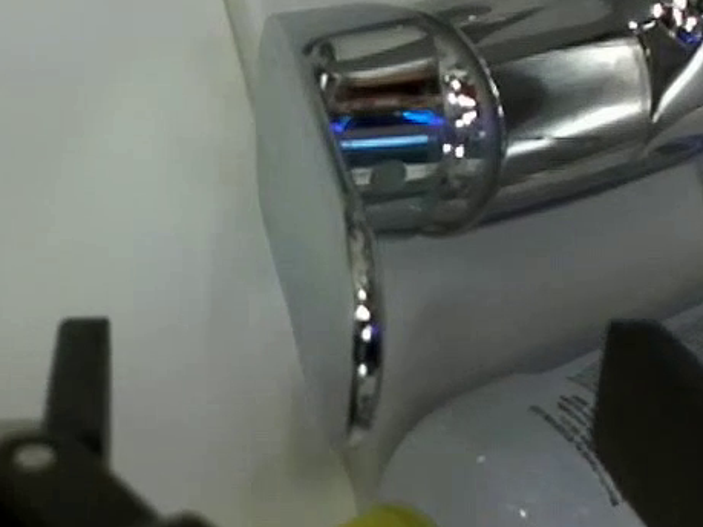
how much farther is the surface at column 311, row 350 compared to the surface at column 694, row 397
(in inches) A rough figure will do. 6
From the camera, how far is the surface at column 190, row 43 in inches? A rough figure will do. 12
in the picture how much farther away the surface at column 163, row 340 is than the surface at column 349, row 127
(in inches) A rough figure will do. 2
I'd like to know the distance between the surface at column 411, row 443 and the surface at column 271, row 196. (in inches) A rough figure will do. 3
